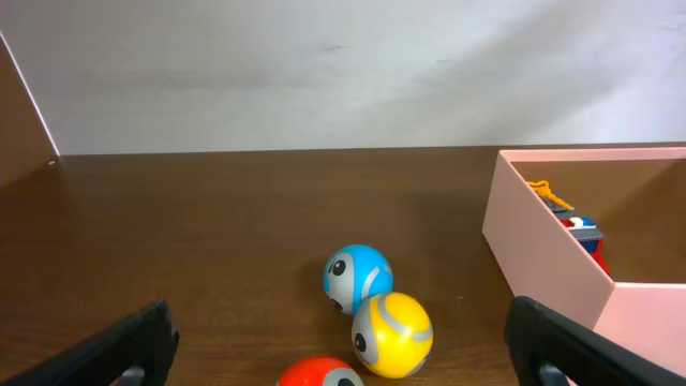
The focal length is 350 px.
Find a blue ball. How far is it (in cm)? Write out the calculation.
Pixel: (358, 273)
Endpoints: (327, 295), (385, 258)
Span in pixels = sqrt((385 - 327)**2 + (295 - 258)**2) = 69 px
Physical span ~ 5.7 cm
Depth = focal length * physical span / span in pixels = 350 * 5.7 / 69 = 28.9 cm
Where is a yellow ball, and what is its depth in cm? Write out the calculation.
Pixel: (391, 323)
Endpoints: (352, 335), (432, 335)
Span in pixels = 432 - 352 = 80 px
Physical span ~ 5.5 cm
Depth = focal length * physical span / span in pixels = 350 * 5.5 / 80 = 24.1 cm
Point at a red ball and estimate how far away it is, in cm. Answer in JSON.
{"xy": [319, 370], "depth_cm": 20.4}
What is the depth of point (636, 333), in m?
0.211
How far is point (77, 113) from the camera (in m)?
0.606
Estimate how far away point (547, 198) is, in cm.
34.3
